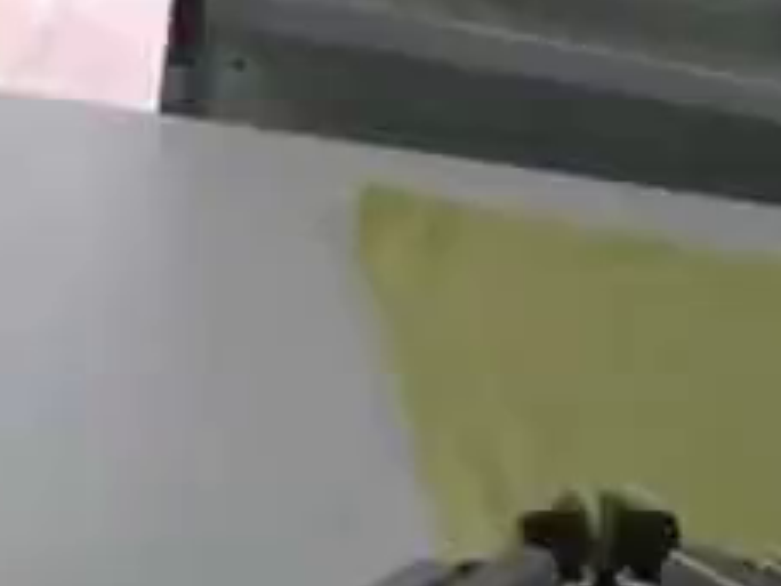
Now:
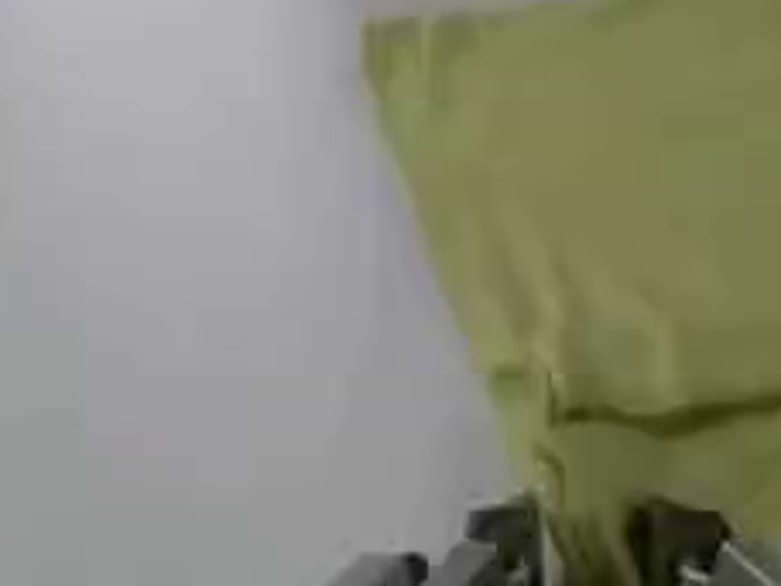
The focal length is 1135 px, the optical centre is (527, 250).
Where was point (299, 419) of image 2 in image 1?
out of view
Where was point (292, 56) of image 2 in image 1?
[31, 437]
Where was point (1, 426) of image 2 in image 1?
out of view
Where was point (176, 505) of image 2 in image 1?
out of view
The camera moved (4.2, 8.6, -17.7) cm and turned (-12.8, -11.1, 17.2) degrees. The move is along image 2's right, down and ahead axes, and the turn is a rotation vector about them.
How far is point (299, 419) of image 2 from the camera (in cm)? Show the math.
Match in image 1: out of view, so can't triangulate
Estimated depth ≈ 28.8 cm
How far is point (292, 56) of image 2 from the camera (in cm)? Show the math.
Match in image 1: (31, 437)
Lens distortion: small
Without the rotation = (31, 437) rotated by (12.8, 11.1, -17.2) degrees = (315, 277)
Shift in y = 277 − 56 = 221 px
Pixels from centre = 277 − 250 = 27 px
Depth = (focal length × move down − pixels from centre × move ahead) / shift = (1135 × 8.6 − 27 × (-17.7)) / 221 = (9761 − (-477.9)) / 221 = 10238.9 / 221 = 46.3 cm
